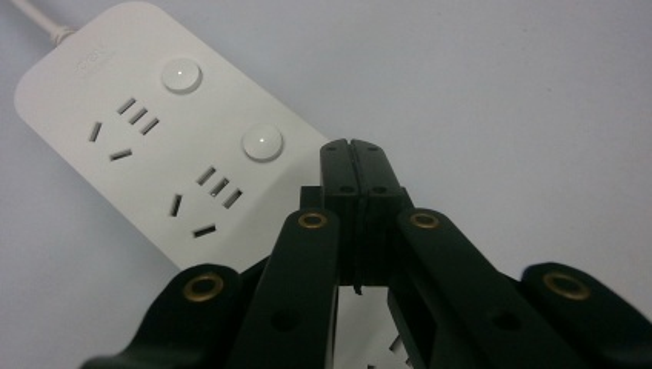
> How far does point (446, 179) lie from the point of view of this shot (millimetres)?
153 millimetres
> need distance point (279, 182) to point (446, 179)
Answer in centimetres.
8.0 centimetres
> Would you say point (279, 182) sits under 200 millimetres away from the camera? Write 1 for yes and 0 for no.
1
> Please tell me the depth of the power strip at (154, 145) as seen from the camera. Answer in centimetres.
12.0 centimetres
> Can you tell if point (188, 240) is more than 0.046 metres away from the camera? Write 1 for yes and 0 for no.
1
